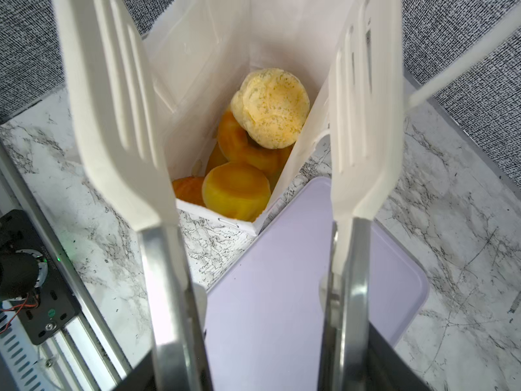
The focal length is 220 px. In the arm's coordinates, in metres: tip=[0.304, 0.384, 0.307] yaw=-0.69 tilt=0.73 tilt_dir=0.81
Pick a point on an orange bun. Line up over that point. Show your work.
Orange bun: at (237, 189)
Going straight down, the gripper lands at: (259, 266)
Gap right in the picture: about -0.026 m
Gap up in the picture: about 0.080 m
Picture right, in the arm's axes = (cos(yaw), sin(yaw)) = (cos(-0.69), sin(-0.69)) = (0.771, -0.637)
Picture up, in the arm's axes = (-sin(yaw), cos(yaw)) = (0.637, 0.771)
Move = gap right * picture right + gap up * picture up = -0.026 * (0.771, -0.637) + 0.080 * (0.637, 0.771) = (0.031, 0.078) m
New position = tip + move = (0.304, 0.384) + (0.031, 0.078) = (0.335, 0.462) m
Distance to move = sqrt(0.031^2 + 0.078^2) = 0.084 m
Lined up before the move (within 0.02 m)? 0.084 >= 0.02, so no
